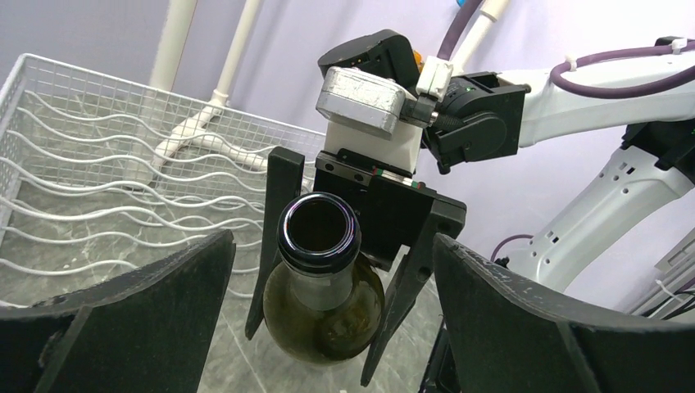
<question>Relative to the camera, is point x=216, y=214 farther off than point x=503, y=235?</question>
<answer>No</answer>
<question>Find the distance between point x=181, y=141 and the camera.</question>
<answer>23.3in</answer>
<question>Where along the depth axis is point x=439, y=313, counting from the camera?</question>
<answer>22.4in</answer>
